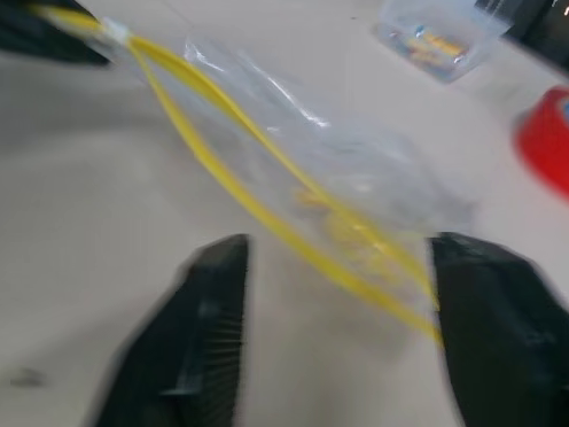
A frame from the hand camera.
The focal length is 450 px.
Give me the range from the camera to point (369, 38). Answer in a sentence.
From the viewpoint of this photo, point (369, 38) is 0.431 meters away.
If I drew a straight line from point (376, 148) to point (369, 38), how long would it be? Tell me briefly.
Straight-line distance, point (376, 148) to point (369, 38): 0.181 meters.
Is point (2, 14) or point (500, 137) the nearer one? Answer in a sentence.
Between point (2, 14) and point (500, 137), the one closer to the camera is point (2, 14).
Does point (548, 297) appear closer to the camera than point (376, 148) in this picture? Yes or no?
Yes
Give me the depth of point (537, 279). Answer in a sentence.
Measured from the camera, point (537, 279) is 0.072 meters away.
